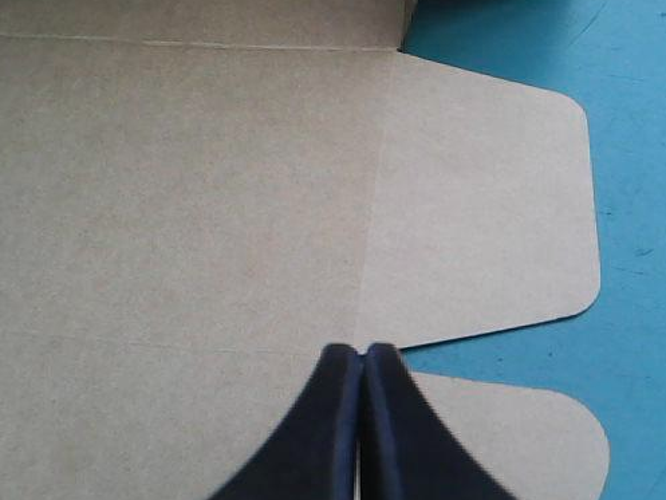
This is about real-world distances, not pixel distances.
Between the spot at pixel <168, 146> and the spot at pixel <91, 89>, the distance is 7 centimeters.
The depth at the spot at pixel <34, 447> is 26 centimeters.
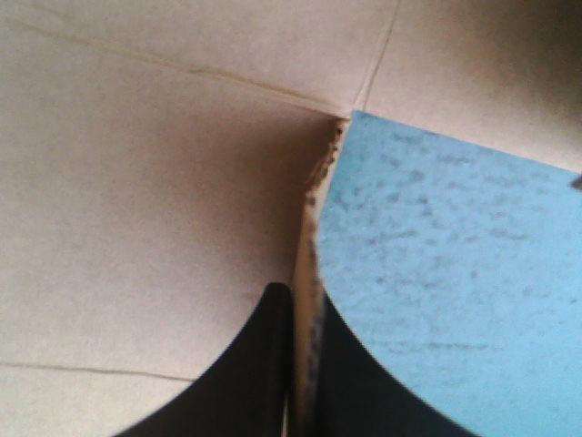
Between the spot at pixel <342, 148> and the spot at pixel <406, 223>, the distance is 4 centimeters.
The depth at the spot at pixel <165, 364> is 15 centimeters.
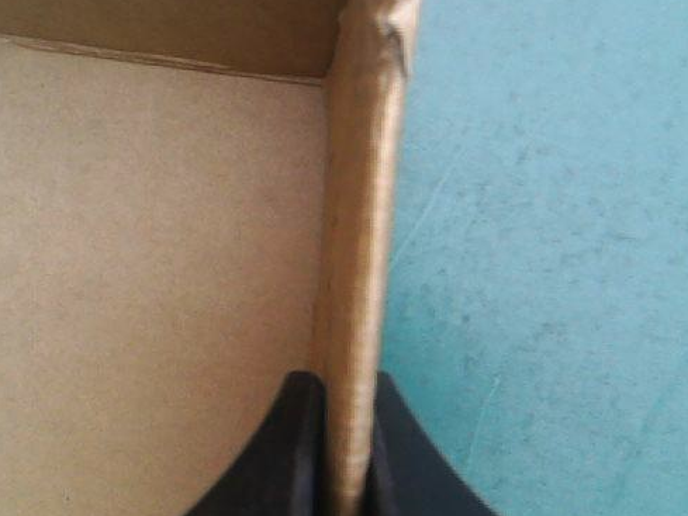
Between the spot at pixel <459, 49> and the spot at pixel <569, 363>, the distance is 9 centimeters.
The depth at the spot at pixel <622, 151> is 18 centimeters.
